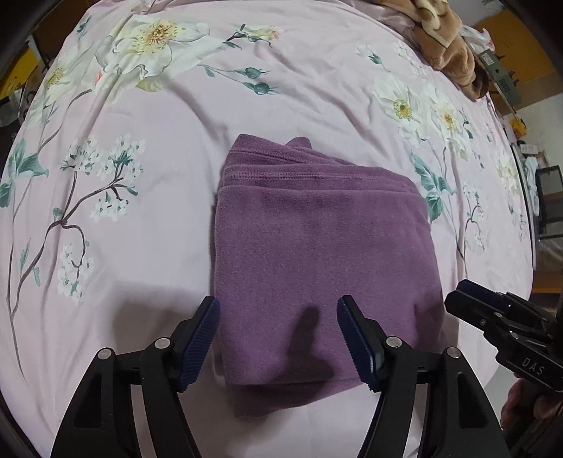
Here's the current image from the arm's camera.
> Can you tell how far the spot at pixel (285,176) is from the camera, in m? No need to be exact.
Approx. 0.13 meters.
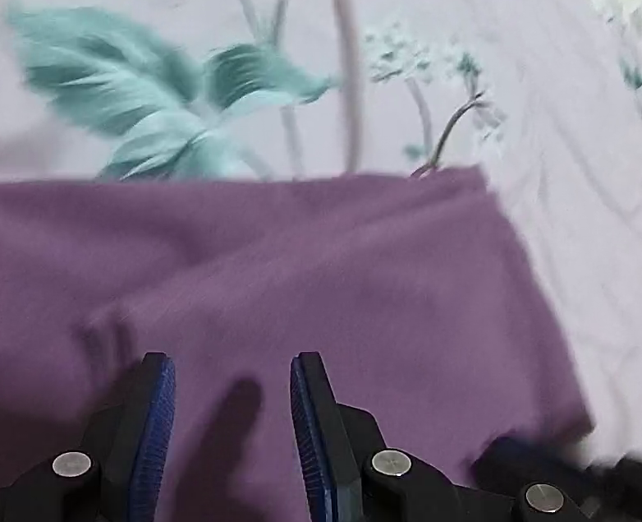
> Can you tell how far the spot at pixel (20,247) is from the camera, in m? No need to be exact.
Approx. 0.11 meters.
